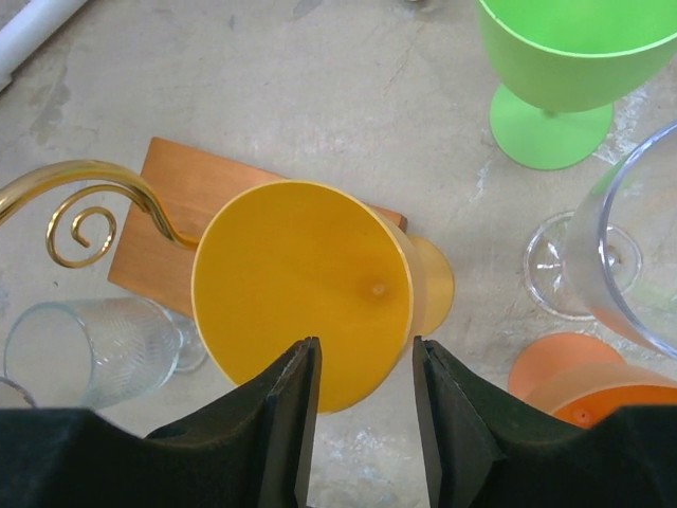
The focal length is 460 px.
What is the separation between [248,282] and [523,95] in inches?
5.50

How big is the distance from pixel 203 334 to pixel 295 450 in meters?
0.073

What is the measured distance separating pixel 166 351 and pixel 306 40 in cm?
24.5

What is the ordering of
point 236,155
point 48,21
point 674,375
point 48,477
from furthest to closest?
point 48,21, point 236,155, point 674,375, point 48,477

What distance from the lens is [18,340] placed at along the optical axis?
27.3cm

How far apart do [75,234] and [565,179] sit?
0.273 metres

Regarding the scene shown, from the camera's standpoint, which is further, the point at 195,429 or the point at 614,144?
the point at 614,144

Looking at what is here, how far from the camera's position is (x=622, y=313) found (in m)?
0.089

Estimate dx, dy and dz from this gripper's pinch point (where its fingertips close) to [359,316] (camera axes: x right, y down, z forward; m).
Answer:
(0.002, 0.006, 0.104)

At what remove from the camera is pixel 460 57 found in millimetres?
309

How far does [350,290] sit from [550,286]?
0.130m

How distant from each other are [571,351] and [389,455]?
0.457 ft

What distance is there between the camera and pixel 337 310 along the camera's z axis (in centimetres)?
24.7

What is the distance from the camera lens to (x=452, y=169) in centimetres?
30.7

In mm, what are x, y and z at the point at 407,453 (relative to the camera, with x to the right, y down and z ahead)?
(47, 135, 306)

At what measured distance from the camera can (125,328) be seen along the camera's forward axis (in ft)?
0.921

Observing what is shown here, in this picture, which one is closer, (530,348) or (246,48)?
(530,348)

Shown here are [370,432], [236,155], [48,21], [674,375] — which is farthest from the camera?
[48,21]

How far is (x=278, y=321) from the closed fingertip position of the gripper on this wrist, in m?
0.073

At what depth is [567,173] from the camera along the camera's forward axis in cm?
28.2

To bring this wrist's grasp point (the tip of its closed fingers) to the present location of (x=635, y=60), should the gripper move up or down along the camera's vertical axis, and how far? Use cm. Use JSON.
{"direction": "up", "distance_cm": 8.7}

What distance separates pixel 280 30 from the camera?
0.358m

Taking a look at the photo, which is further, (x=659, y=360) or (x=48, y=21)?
(x=48, y=21)

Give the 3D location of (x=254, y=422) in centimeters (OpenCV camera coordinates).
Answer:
(-1.4, 2.9, 8.0)

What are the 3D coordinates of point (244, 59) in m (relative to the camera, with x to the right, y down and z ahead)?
(-0.073, -0.152, 0.367)

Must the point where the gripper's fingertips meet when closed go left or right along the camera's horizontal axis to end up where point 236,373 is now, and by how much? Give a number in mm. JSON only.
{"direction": "left", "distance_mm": 46}

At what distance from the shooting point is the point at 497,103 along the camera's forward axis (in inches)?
11.67
